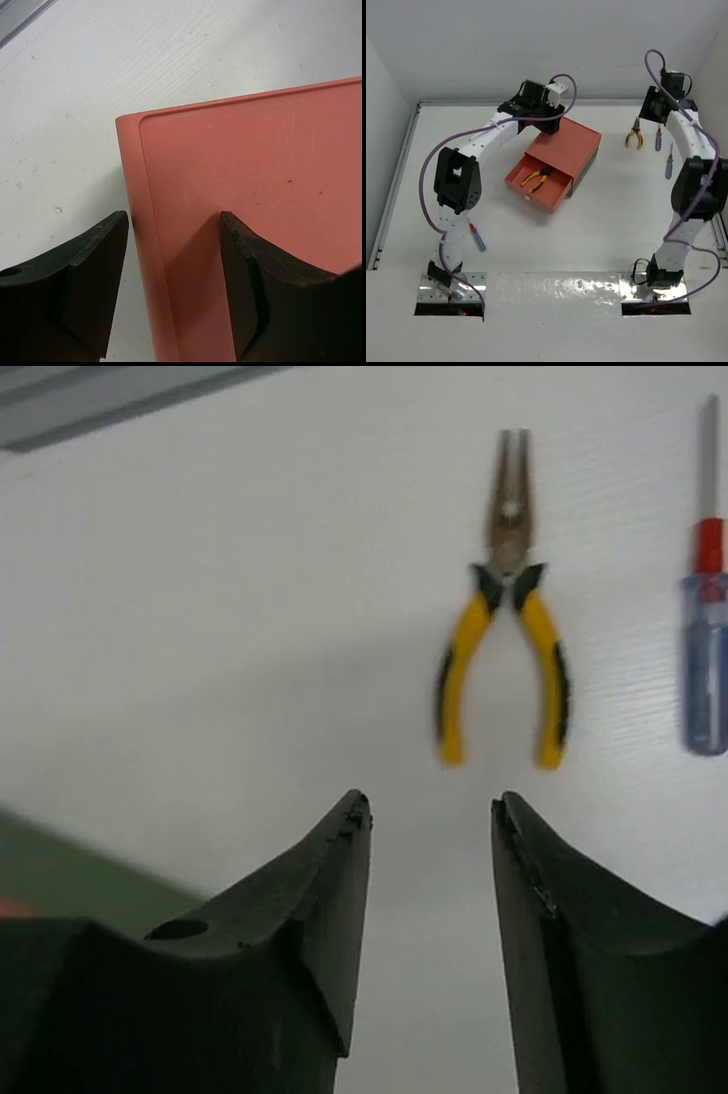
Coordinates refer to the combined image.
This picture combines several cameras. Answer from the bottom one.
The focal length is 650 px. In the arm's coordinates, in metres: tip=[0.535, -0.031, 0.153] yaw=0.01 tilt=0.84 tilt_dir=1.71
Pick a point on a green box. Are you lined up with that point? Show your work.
Green box: pixel (15, 837)
Where the gripper would land if lowered straight down: (484, 745)
Error right in the picture ~ -0.252 m
Error up in the picture ~ -0.049 m
Picture right, in the arm's axes = (cos(yaw), sin(yaw)) = (cos(0.01), sin(0.01)) = (1.000, 0.010)
Picture up, in the arm's axes = (-sin(yaw), cos(yaw)) = (-0.010, 1.000)
Move = error right * picture right + error up * picture up = -0.252 * (1.000, 0.010) + (-0.049) * (-0.010, 1.000) = (-0.252, -0.052) m
Target = tip + move = (0.535, -0.031) + (-0.252, -0.052) = (0.283, -0.083) m
Length of the move = sqrt((-0.252)**2 + (-0.052)**2) = 0.257 m
Lined up (within 0.02 m)? 0.257 >= 0.02, so no
